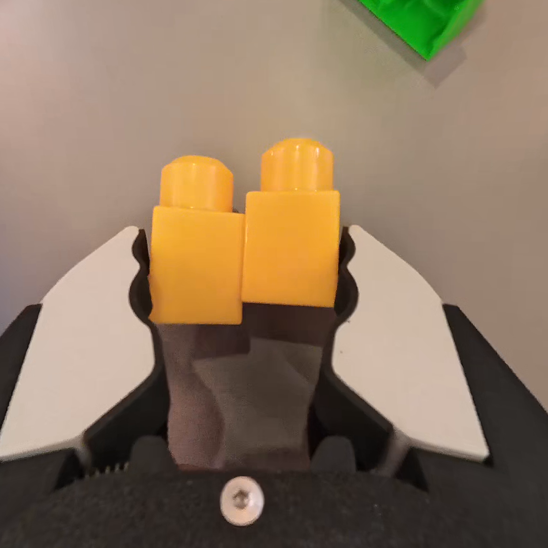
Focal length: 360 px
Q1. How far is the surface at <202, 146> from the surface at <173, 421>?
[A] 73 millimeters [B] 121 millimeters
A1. B

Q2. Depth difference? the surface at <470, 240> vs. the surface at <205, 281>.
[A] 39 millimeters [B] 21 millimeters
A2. A

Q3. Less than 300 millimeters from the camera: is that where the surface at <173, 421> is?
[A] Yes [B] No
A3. A

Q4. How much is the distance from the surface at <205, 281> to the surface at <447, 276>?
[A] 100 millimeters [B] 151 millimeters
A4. A

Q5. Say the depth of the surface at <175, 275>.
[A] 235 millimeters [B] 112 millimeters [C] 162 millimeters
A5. B

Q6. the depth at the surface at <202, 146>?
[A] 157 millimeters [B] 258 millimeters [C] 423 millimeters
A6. A

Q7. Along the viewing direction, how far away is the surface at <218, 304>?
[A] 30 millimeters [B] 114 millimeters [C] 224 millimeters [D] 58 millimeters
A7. B

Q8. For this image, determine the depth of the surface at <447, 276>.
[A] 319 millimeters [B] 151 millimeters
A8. B

